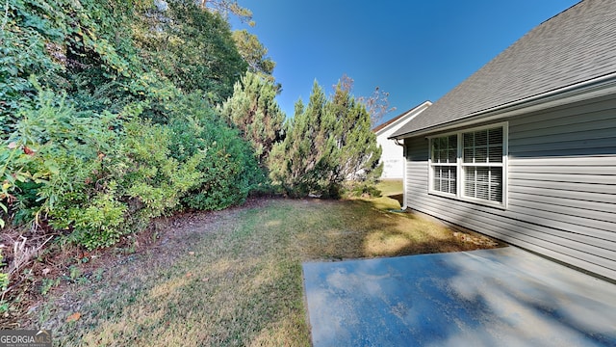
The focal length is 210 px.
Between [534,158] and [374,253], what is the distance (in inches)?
113

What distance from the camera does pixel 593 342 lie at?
1672mm

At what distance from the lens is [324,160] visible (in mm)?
7930

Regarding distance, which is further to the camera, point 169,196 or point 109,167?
point 169,196

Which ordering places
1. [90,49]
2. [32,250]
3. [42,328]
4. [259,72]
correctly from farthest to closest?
[259,72], [90,49], [32,250], [42,328]

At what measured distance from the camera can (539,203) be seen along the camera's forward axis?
317 centimetres

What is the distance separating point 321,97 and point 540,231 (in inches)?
271

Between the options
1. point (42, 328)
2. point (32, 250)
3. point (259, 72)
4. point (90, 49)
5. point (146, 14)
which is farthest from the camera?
point (259, 72)

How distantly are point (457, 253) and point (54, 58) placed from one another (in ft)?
26.2

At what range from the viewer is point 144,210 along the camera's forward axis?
11.1 ft

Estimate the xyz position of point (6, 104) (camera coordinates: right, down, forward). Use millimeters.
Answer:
(-3464, -790, 2398)

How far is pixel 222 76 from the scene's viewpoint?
11242mm

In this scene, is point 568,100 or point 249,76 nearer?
point 568,100

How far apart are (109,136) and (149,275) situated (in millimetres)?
1806

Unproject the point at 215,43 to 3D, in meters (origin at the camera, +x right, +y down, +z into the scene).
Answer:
(-4.48, -6.24, 10.07)

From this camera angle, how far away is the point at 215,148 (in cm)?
560

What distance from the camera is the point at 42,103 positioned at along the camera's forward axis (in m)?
2.07

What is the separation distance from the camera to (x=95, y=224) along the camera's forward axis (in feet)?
8.43

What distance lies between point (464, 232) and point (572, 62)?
125 inches

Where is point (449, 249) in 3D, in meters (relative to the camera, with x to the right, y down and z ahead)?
(2.40, 1.28, 3.54)

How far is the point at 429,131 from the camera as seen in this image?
198 inches

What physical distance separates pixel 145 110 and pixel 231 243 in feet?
14.3
